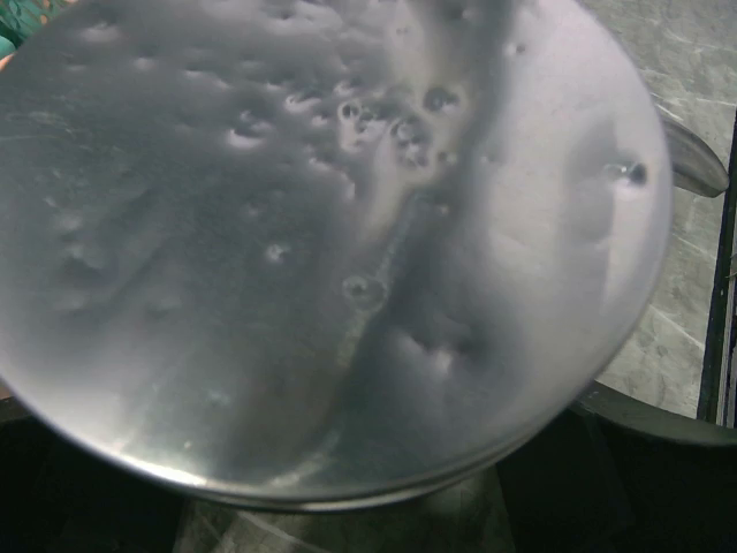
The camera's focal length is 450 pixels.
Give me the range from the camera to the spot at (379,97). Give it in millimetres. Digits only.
62

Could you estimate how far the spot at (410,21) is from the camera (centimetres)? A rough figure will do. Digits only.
7

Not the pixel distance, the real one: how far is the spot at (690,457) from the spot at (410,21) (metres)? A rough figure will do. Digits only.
0.07

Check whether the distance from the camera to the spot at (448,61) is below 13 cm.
Yes.

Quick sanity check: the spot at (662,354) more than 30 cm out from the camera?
No.

